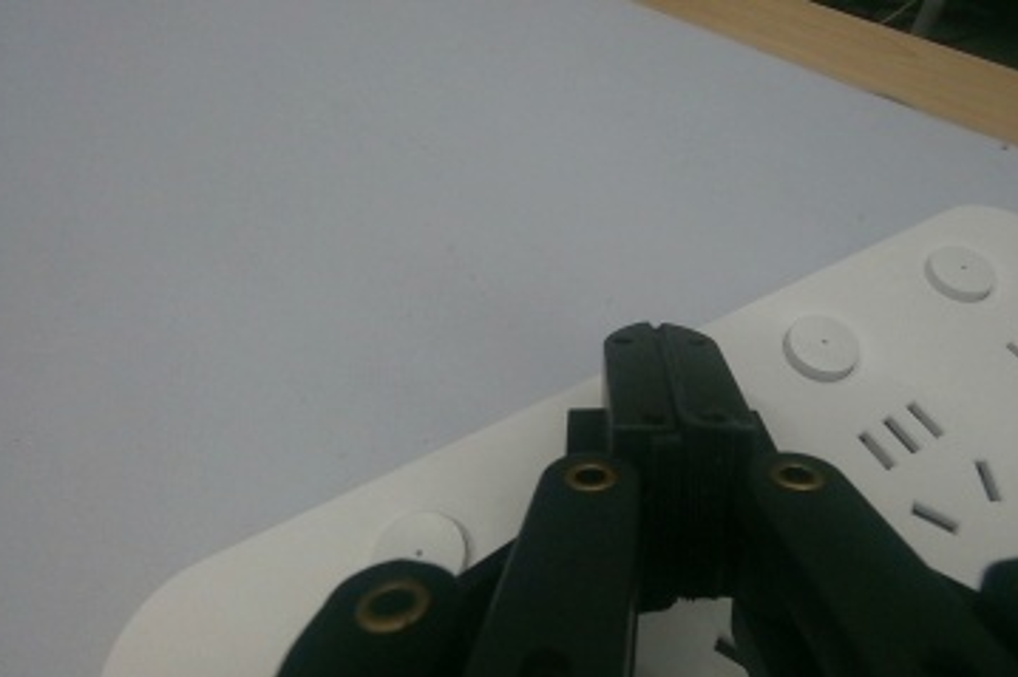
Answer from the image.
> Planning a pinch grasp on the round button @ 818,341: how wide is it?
Approximately 14 mm.
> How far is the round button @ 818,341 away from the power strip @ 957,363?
Approximately 28 mm.
